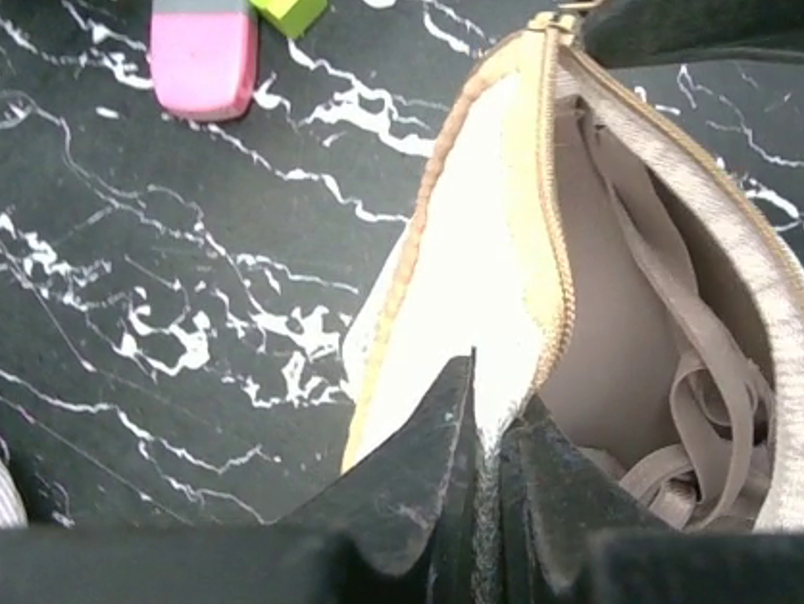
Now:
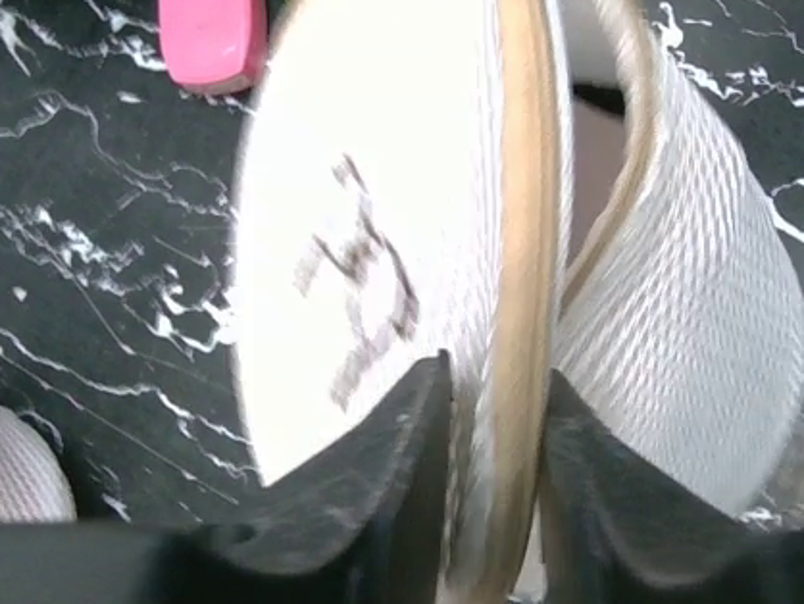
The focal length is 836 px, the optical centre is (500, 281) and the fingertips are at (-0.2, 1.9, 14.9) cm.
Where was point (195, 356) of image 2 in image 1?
[158, 378]
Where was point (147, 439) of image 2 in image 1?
[102, 457]
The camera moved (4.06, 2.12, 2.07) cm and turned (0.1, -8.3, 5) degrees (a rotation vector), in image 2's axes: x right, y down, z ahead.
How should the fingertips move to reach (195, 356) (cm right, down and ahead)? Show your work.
Match in image 1: (158, 378)
Lens distortion: small
Without the rotation = (158, 378) rotated by (-0.1, 8.3, -5) degrees = (301, 398)
Disparity in x = 301 − 195 = 106 px
Pixels from centre = 301 − 500 = -199 px
Depth = (focal length × move right − pixels from centre × move ahead) / disparity = (836 × 4.06 − (-199) × 2.07) / 106 = (3394.16 − (-411.93)) / 106 = 3806.09 / 106 = 35.9 cm
Right of the camera ≈ -13.2 cm
Down from the camera ≈ 3.3 cm
Offset = (right, down, depth) − fingertips = (-13.2, 3.3, 35.9) − (-0.2, 1.9, 14.9) = (-13.0, 1.4, 21.0) cm
Between the fingers? no
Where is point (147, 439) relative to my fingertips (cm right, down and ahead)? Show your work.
Match in image 1: (102, 457)
Lens distortion: small
Without the rotation = (102, 457) rotated by (-0.1, 8.3, -5) degrees = (257, 476)
Disparity in x = 257 − 147 = 110 px
Pixels from centre = 257 − 500 = -243 px
Depth = (focal length × move right − pixels from centre × move ahead) / disparity = (836 × 4.06 − (-243) × 2.07) / 110 = (3394.16 − (-503.01)) / 110 = 3897.17 / 110 = 35.4 cm
Right of the camera ≈ -15.1 cm
Down from the camera ≈ 6.8 cm
Offset = (right, down, depth) − fingertips = (-15.1, 6.8, 35.4) − (-0.2, 1.9, 14.9) = (-14.9, 4.9, 20.5) cm
Between the fingers? no
